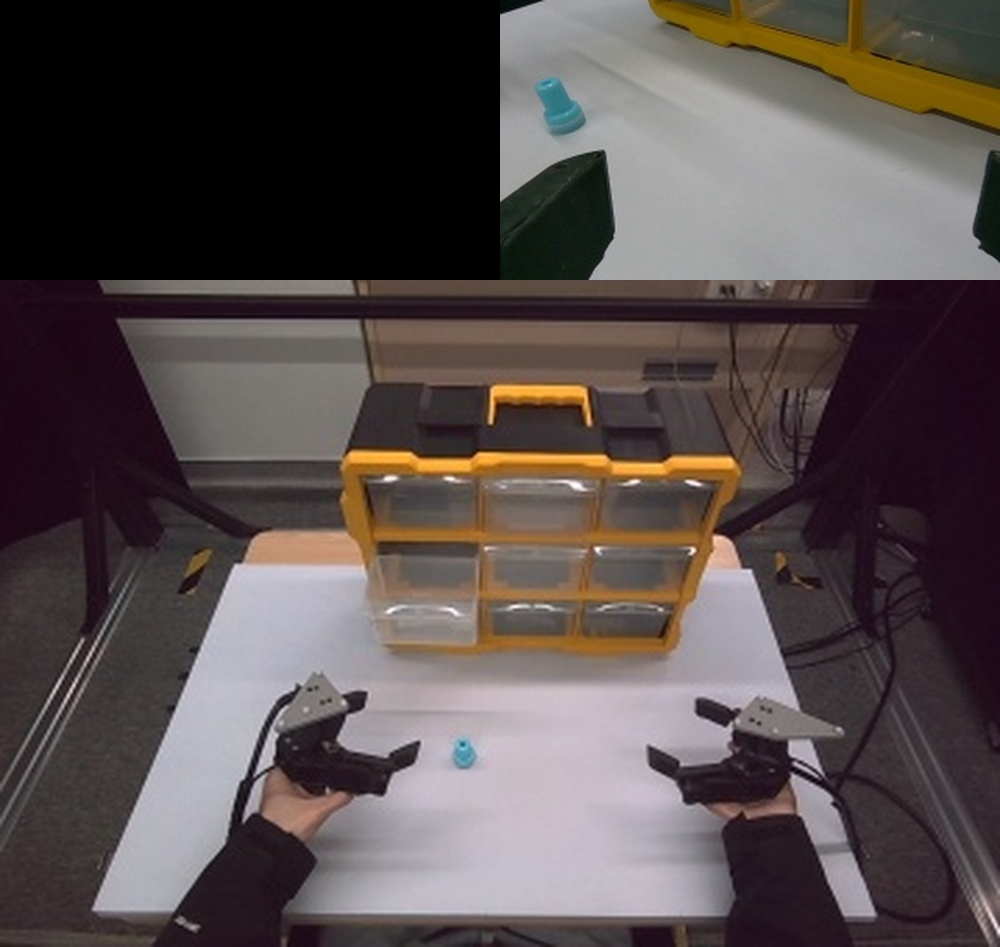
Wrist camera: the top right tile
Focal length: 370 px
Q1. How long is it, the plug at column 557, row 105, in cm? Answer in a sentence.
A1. The object referred to as the plug at column 557, row 105 is roughly 3.9 cm long.

